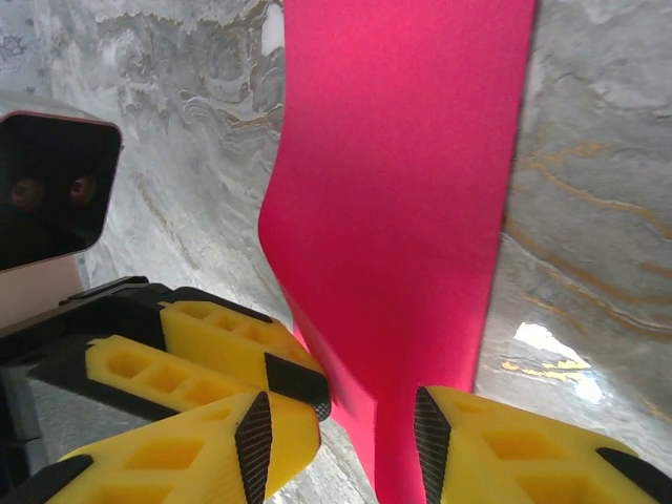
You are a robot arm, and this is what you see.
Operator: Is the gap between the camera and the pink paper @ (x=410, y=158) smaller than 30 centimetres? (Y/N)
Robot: Y
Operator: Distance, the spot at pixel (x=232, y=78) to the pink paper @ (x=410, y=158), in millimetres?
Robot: around 109 millimetres
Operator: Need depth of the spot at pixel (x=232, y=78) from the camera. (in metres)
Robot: around 0.188 metres
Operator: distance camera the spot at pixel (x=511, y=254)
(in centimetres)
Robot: around 10.6 centimetres
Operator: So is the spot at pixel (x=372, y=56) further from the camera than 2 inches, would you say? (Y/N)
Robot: Y
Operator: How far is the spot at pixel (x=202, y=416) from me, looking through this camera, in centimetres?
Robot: around 7.7 centimetres
